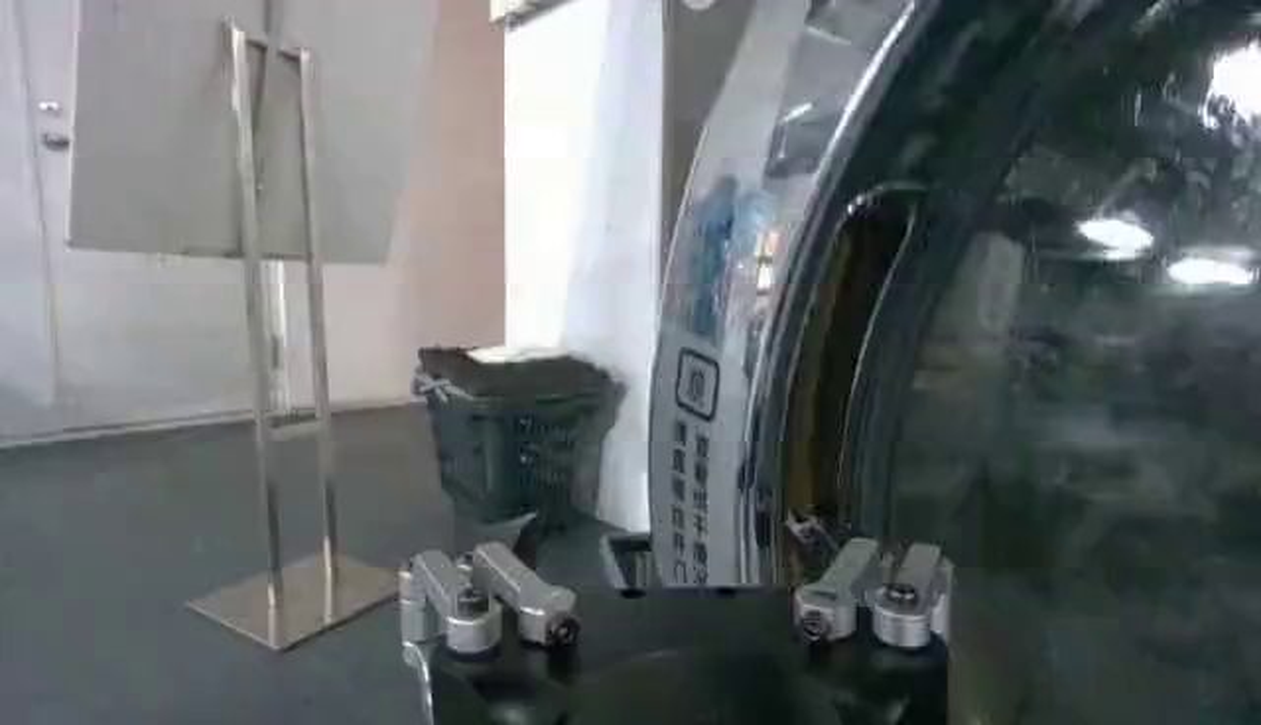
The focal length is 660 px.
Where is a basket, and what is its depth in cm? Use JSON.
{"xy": [519, 414], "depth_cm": 144.3}
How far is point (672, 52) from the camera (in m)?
0.317
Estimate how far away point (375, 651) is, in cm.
101.7
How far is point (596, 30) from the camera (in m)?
1.684
